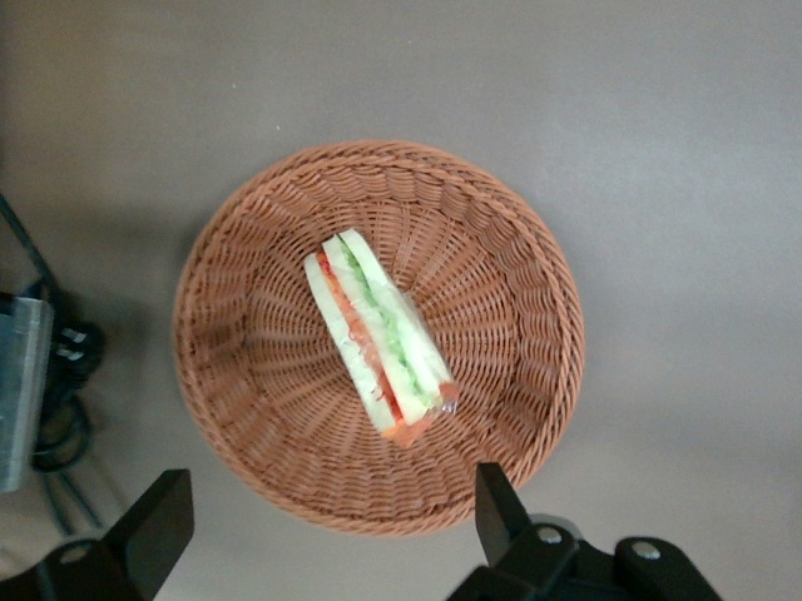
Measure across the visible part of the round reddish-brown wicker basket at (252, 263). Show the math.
Actual size ~ 29.1 cm
Edge pixels: (207, 439), (550, 233)
Size in pixels = sqrt((550 - 207)**2 + (439 - 233)**2) = 400 px
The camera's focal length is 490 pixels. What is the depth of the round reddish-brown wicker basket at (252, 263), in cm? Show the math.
Depth = focal length * actual size / size in pixels = 490 * 29.1 / 400 = 35.6 cm
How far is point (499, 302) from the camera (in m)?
0.372
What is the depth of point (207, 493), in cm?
44.1
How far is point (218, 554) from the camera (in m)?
0.455
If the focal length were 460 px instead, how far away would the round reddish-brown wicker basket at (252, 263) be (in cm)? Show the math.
Depth = focal length * actual size / size in pixels = 460 * 29.1 / 400 = 33.5 cm
